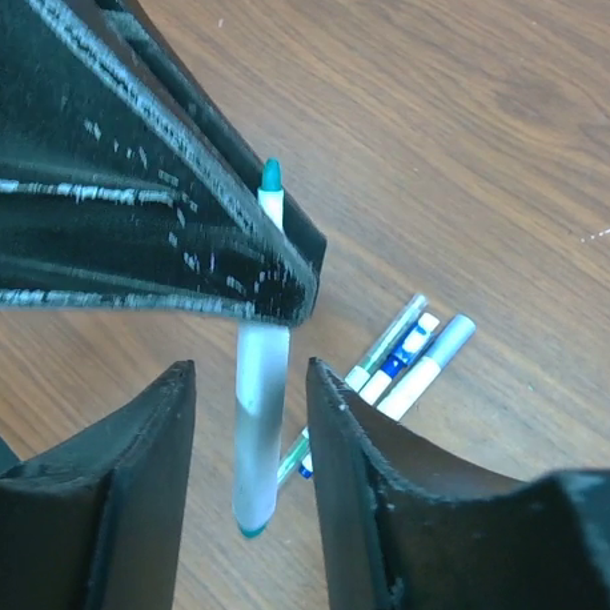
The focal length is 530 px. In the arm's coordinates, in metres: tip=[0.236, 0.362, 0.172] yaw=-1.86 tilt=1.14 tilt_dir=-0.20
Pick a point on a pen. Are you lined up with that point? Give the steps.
Pen: pixel (261, 341)
Spot straight below the gripper: (248, 372)
Offset right in the image ≈ 0.008 m
Offset up in the image ≈ 0.004 m
Image right, in the arm's axes = (cos(yaw), sin(yaw)) = (cos(-1.86), sin(-1.86)) = (-0.285, -0.958)
Image up, in the arm's axes = (-sin(yaw), cos(yaw)) = (0.958, -0.285)
Move = offset right · image right + offset up · image up = 0.008 · (-0.285, -0.958) + 0.004 · (0.958, -0.285) = (0.002, -0.009) m
New position = tip + move = (0.236, 0.362) + (0.002, -0.009) = (0.238, 0.353) m
Distance to move = √(0.002² + (-0.009)²) = 0.009 m
Lined up (within 0.02 m)? 0.009 < 0.02, so yes
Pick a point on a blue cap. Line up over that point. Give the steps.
Blue cap: pixel (460, 328)
Spot straight below the gripper: (248, 372)
Offset right in the image ≈ 0.087 m
Offset up in the image ≈ 0.041 m
Image right, in the arm's axes = (cos(yaw), sin(yaw)) = (cos(-1.86), sin(-1.86)) = (-0.285, -0.958)
Image up, in the arm's axes = (-sin(yaw), cos(yaw)) = (0.958, -0.285)
Move = offset right · image right + offset up · image up = 0.087 · (-0.285, -0.958) + 0.041 · (0.958, -0.285) = (0.014, -0.095) m
New position = tip + move = (0.236, 0.362) + (0.014, -0.095) = (0.250, 0.267) m
Distance to move = √(0.014² + (-0.095)²) = 0.096 m
Lined up to begin with (within 0.02 m)? 0.096 ≥ 0.02, so no
